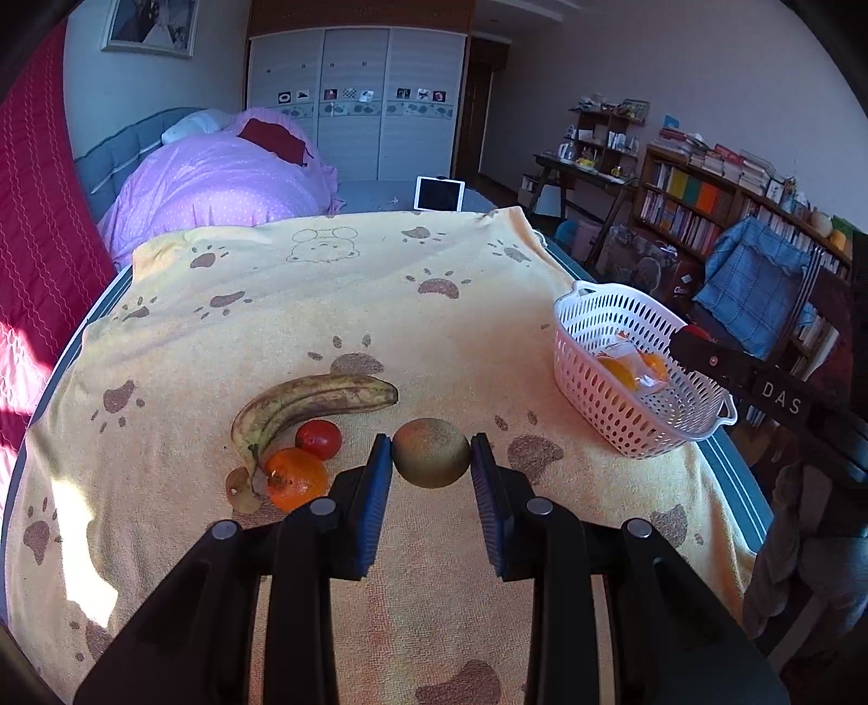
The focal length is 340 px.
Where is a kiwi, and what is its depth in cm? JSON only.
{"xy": [429, 451], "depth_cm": 11.1}
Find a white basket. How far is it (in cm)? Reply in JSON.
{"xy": [652, 424], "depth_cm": 17.6}
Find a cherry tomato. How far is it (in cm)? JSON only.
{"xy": [318, 436], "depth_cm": 19.6}
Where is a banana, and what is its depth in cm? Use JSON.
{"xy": [299, 400], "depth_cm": 21.4}
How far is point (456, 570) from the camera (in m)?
0.163
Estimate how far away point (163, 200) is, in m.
0.790
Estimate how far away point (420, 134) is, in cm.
308.1
